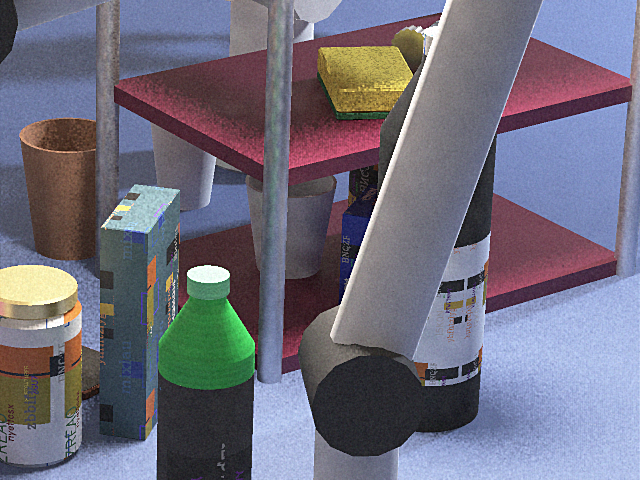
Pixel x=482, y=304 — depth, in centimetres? Around 202 cm
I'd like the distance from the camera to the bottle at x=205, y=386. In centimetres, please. Around 184 cm
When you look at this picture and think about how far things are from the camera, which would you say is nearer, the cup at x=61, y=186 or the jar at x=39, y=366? The jar
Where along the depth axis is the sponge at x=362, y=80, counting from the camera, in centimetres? Around 216 cm
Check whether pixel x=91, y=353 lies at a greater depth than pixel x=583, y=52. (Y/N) N
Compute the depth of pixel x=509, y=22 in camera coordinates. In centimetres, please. Around 166 cm
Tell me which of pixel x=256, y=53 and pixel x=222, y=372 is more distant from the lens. Pixel x=256, y=53
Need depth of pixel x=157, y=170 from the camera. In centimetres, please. Around 242 cm
